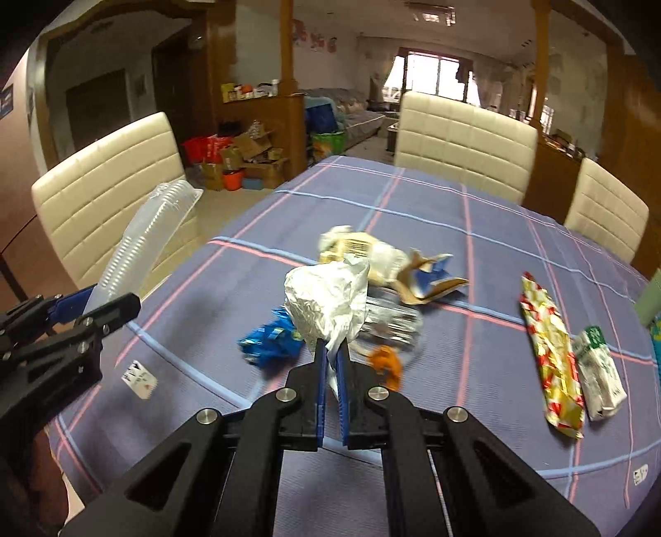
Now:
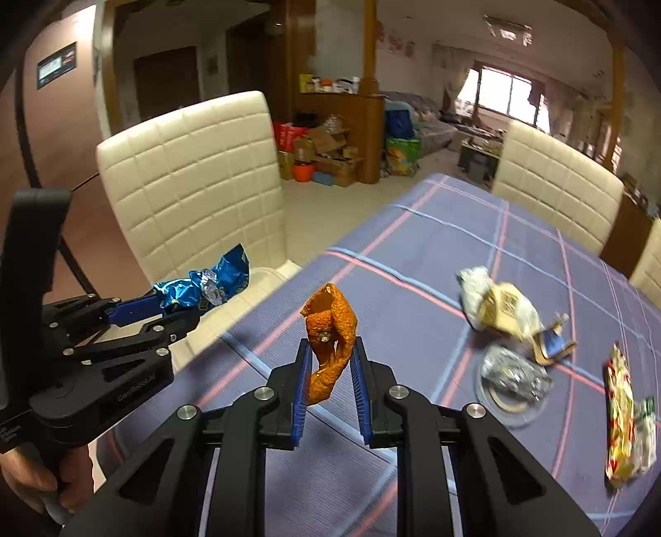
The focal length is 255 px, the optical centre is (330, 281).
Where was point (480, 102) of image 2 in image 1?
[408, 87]
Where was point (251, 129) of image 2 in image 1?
[156, 148]
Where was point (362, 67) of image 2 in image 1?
[280, 68]
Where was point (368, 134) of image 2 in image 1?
[291, 134]
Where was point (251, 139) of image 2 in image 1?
[157, 158]
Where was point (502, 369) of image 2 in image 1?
hidden
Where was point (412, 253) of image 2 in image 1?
[282, 228]
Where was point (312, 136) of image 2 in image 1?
[237, 144]
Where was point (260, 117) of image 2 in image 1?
[163, 136]
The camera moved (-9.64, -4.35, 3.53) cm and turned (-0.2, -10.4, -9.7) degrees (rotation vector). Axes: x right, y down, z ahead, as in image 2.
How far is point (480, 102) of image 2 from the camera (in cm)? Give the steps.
In image 1: (408, 87)
Lens distortion: too large to triangulate
Depth: about 377.0 cm
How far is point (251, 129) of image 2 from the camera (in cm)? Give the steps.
In image 1: (156, 148)
Lens distortion: too large to triangulate
Depth: about 46.8 cm
